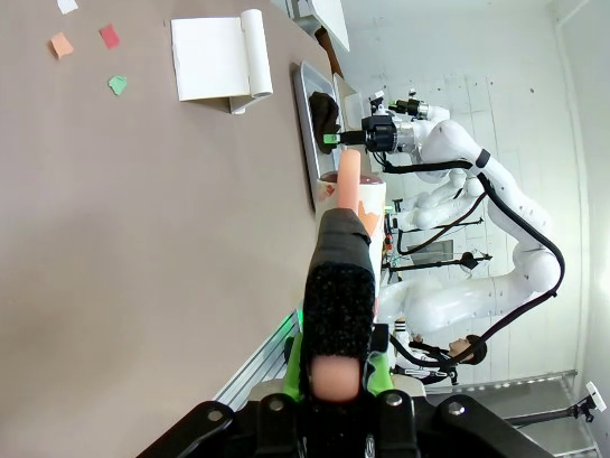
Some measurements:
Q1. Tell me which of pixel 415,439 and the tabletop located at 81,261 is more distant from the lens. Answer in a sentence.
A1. The tabletop located at 81,261 is further.

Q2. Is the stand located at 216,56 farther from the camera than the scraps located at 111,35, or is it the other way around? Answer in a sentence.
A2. The stand sits farther back.

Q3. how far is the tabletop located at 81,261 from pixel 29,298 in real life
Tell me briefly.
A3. Approximately 2.3 inches.

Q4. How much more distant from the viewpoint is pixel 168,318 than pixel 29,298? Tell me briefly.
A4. 5.8 inches.

